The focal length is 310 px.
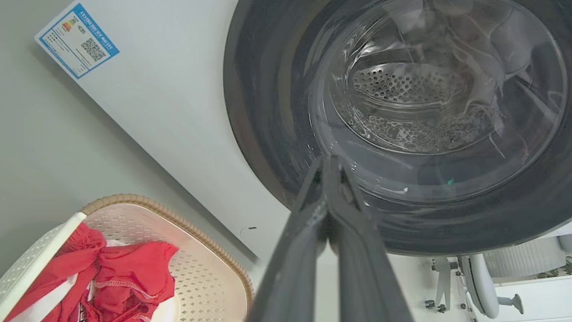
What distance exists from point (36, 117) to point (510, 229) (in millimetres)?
651

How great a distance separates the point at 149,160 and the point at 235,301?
0.27 m

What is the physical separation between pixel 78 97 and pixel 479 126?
22.70 inches

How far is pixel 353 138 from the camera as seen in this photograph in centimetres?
42.4

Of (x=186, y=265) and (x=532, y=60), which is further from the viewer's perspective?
(x=186, y=265)

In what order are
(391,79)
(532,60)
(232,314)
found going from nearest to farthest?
(532,60) < (391,79) < (232,314)

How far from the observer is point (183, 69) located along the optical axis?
37.4 centimetres

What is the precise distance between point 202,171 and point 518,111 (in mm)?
452

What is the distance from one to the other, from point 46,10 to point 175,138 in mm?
268

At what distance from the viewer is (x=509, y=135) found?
1.143 feet

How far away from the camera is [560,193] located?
30.8cm

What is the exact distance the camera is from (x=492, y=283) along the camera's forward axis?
2.731 feet

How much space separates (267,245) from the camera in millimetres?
631

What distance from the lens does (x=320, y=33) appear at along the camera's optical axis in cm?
29.6

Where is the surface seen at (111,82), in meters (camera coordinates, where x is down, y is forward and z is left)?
(-0.104, 0.422, 0.229)

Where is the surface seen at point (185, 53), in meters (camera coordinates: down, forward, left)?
(-0.124, 0.357, 0.114)

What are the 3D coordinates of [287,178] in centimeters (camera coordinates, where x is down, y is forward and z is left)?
(2.5, 42.3, -0.4)

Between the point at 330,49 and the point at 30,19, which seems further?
the point at 30,19

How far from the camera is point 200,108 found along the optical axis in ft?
1.35

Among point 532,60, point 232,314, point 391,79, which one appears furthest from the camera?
point 232,314

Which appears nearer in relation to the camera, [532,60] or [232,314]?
[532,60]

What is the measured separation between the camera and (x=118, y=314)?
0.40 metres

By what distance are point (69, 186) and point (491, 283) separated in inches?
40.13
